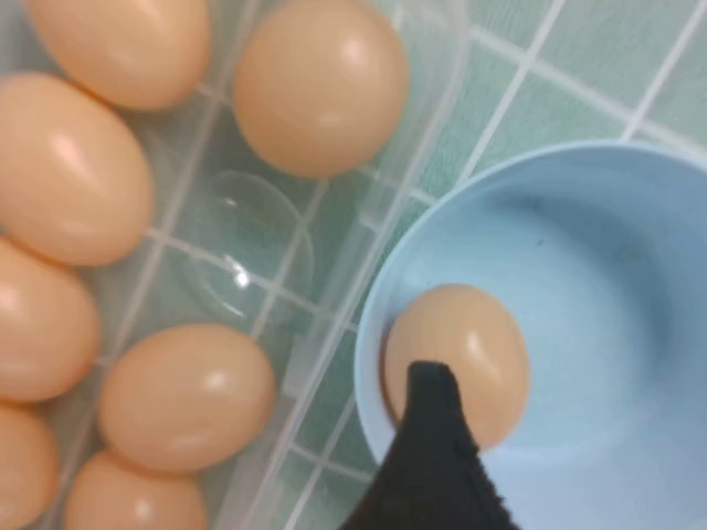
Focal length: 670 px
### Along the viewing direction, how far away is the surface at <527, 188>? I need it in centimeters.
18.0

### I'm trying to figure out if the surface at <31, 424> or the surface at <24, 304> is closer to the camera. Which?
surface at <24, 304>

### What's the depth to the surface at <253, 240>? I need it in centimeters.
19.4

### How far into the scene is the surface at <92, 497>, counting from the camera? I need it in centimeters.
18.4

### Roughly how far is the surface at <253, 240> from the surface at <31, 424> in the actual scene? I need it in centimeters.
7.9

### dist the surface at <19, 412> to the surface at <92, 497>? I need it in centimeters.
3.0

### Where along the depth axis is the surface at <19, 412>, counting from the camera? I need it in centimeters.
18.3

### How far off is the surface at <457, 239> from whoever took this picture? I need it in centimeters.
18.9

